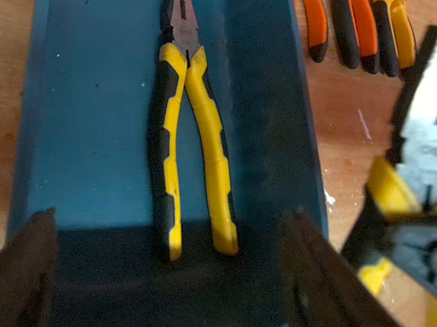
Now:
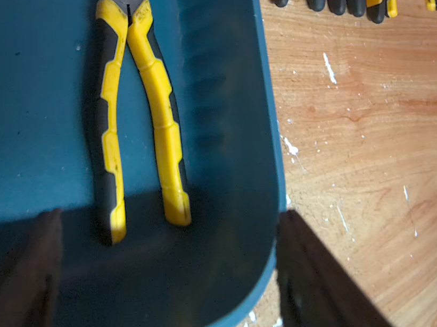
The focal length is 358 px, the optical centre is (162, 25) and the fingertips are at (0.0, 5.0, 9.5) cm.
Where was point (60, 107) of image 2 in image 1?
[129, 134]
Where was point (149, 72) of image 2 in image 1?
[203, 110]
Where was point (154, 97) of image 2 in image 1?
[206, 133]
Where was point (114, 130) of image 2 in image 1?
[174, 158]
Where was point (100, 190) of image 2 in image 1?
[159, 211]
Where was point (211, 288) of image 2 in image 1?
[252, 313]
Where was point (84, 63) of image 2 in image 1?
[149, 98]
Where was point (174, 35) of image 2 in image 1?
[224, 80]
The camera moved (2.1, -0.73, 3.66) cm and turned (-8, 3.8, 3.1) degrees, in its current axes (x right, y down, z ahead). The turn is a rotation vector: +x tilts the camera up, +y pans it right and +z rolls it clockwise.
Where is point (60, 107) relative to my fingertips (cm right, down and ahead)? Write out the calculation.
Same point in image 1: (129, 134)
Lens distortion: small
Corrected for the turn = (129, 134) rotated by (8, -3.8, -3.1) degrees = (111, 84)
Disparity in x = 111 - 60 = 51 px
Pixels from centre = 111 - 162 = -51 px
Depth = (focal length * move right - pixels from centre * move ahead) / disparity = (358 * 2.1 - (-51) * 3.66) / 51 = (751.8 - (-186.66)) / 51 = 938.46 / 51 = 18.4 cm
Right of the camera ≈ -5.2 cm
Down from the camera ≈ 4.0 cm
From the fingertips = (right, down, depth) - fingertips = (-5.2, 4.0, 18.4) - (0.0, 5.0, 9.5) = (-5.2, -1.0, 8.9) cm
Between the fingers? no
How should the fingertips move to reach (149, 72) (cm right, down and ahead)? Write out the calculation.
Same point in image 1: (203, 110)
Lens distortion: small
Corrected for the turn = (203, 110) rotated by (8, -3.8, -3.1) degrees = (181, 57)
Disparity in x = 181 - 149 = 32 px
Pixels from centre = 181 - 162 = 19 px
Depth = (focal length * move right - pixels from centre * move ahead) / disparity = (358 * 2.1 - 19 * 3.66) / 32 = (751.8 - 69.54) / 32 = 682.26 / 32 = 21.3 cm
Right of the camera ≈ -0.8 cm
Down from the camera ≈ 2.6 cm
From the fingertips = (right, down, depth) - fingertips = (-0.8, 2.6, 21.3) - (0.0, 5.0, 9.5) = (-0.8, -2.4, 11.8) cm
Between the fingers? no
